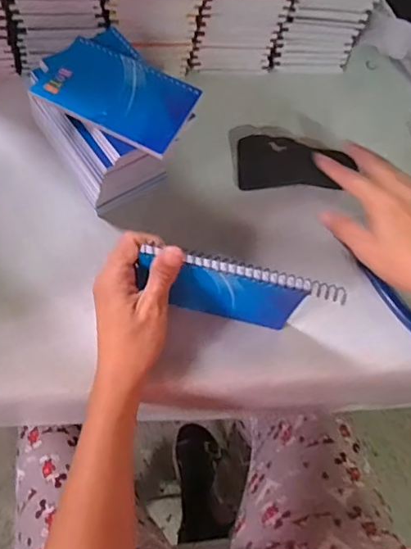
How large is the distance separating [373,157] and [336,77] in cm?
18.7

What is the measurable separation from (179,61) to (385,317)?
0.331 m

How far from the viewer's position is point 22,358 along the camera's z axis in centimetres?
43.0

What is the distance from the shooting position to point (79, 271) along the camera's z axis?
18.07 inches

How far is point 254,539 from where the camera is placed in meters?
0.578

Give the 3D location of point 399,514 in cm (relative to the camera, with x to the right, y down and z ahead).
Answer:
(39.8, 48.8, 123.1)

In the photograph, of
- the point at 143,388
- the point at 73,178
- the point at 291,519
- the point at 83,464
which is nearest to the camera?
the point at 83,464

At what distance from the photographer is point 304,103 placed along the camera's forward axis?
0.602m

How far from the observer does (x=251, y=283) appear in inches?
15.77

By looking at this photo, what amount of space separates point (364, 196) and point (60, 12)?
13.02 inches

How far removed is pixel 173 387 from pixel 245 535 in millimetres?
239

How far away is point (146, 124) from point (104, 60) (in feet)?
0.259

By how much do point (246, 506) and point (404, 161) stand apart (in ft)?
1.351

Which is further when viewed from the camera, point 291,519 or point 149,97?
point 291,519

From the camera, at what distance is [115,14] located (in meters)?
0.463

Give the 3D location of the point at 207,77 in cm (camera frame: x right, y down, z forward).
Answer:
(0.2, -22.9, 56.1)

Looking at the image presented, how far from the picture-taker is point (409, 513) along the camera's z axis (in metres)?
1.230

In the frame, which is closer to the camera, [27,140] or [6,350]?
[6,350]

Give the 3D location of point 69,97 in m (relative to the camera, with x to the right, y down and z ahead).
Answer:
(-0.117, -0.153, 0.408)

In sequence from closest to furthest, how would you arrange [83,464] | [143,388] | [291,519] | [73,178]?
1. [83,464]
2. [143,388]
3. [73,178]
4. [291,519]

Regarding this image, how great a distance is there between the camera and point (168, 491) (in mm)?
1147

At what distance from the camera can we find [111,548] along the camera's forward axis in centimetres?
35.6

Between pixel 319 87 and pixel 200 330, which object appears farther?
pixel 319 87
